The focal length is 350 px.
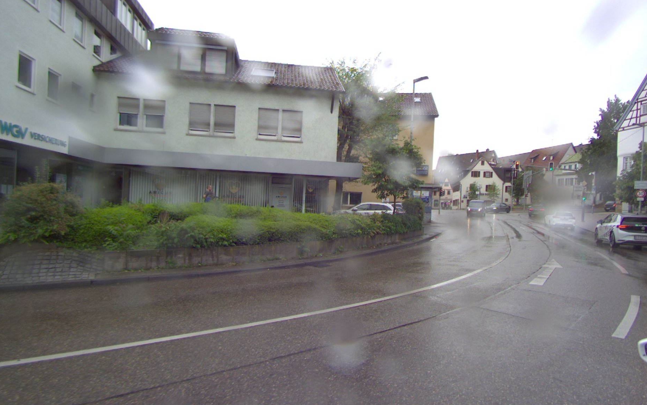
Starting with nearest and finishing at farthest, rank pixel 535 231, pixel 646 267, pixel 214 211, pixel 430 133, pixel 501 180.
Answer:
1. pixel 214 211
2. pixel 646 267
3. pixel 430 133
4. pixel 535 231
5. pixel 501 180

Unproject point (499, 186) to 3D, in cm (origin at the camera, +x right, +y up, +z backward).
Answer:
(3850, 324, -7603)

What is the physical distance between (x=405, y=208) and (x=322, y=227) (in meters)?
7.87

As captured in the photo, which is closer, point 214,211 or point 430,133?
point 214,211

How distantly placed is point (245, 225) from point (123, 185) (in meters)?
10.2

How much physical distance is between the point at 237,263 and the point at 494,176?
78.5 meters

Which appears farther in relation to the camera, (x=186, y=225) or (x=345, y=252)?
(x=345, y=252)

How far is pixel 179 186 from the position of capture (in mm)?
16575

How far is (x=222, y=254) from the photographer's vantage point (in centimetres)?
870

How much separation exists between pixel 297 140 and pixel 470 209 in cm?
3061

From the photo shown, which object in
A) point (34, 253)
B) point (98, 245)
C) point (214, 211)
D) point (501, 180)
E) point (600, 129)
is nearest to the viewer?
point (34, 253)

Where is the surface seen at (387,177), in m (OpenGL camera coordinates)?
(2.65, 0.98, -14.31)

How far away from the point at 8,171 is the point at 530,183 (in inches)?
2710

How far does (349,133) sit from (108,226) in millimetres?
16467

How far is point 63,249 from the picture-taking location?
7.11 metres

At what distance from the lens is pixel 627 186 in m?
33.4

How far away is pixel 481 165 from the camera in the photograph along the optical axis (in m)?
76.8

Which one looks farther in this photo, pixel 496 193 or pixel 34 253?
pixel 496 193

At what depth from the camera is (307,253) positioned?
10.4 meters

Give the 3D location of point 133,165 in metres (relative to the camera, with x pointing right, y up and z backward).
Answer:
(-9.04, 1.68, -16.31)

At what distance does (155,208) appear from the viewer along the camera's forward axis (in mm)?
9890

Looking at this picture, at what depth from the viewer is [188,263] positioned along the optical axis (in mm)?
8189

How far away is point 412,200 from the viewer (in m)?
17.3
